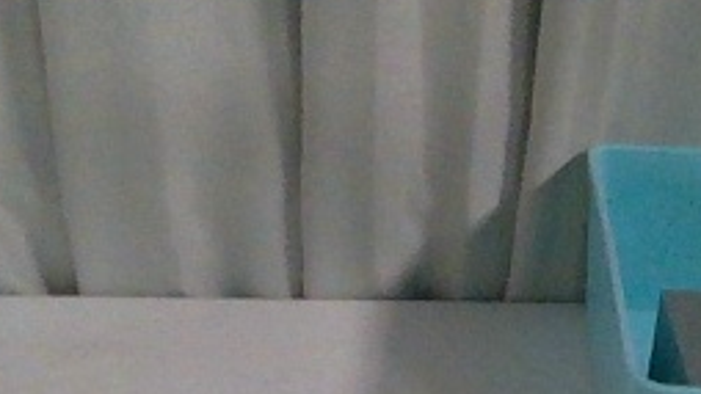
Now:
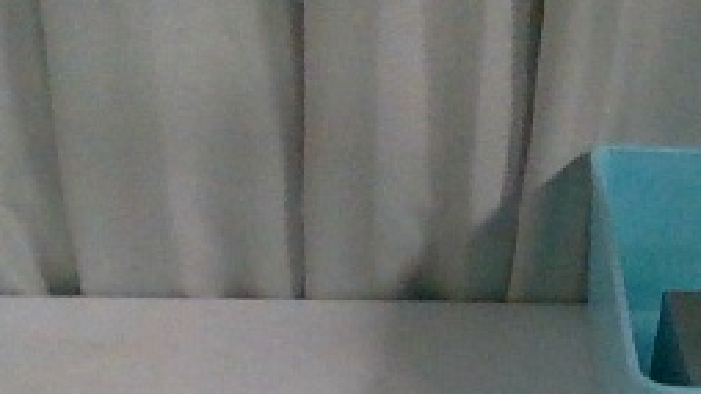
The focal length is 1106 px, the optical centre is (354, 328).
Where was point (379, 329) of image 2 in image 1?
[378, 328]
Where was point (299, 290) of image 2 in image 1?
[297, 290]
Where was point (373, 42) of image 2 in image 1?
[371, 42]
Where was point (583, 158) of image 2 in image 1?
[581, 158]
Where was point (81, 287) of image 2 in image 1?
[79, 287]
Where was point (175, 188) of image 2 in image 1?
[173, 189]
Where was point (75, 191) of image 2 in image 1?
[74, 192]
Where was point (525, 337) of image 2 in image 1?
[524, 337]
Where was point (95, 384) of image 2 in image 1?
[93, 385]
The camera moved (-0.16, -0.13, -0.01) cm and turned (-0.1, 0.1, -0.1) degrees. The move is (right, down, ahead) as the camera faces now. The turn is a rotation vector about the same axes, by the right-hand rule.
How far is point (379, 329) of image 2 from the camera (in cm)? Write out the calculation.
Same point in image 1: (378, 328)
Lens distortion: small
Corrected for the turn = (378, 328) rotated by (0.1, -0.1, 0.1) degrees = (376, 326)
Disparity in x = 376 − 379 = -3 px, too small to triangulate
Depth ≈ 63.0 cm
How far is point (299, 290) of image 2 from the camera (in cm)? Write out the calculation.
Same point in image 1: (297, 290)
Lens distortion: small
Corrected for the turn = (297, 290) rotated by (0.1, -0.1, 0.1) degrees = (295, 288)
Disparity in x = 295 − 299 = -4 px, too small to triangulate
Depth ≈ 66.0 cm
